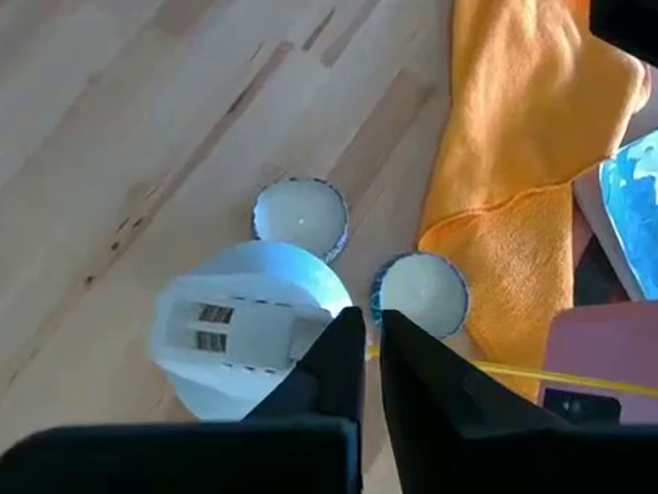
> Give me the range from the camera to the spot at 183,62. Report lengths in inches. No need to be exact. Answer in JSON.
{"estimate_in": 14}
> Give me the range from the camera to the orange-yellow microfiber cloth located at 524,163. Report lengths in inches. No need to be exact. Answer in JSON.
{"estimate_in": 13}
> Give me the range from the camera to the spot at 245,16. Report lengths in inches. No need to be exact. Answer in JSON.
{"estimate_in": 14}
> Give me the range from the camera to the spot at 49,85. Report lengths in inches. No need to be exact. Answer in JSON.
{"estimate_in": 13}
> Give me the range from the camera to the spot at 415,63. Report lengths in inches. No need to be exact. Answer in JSON.
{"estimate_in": 14}
> Give me the range from the camera to the spot at 285,384. Report lengths in inches. No need to be exact. Answer in JSON.
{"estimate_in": 3}
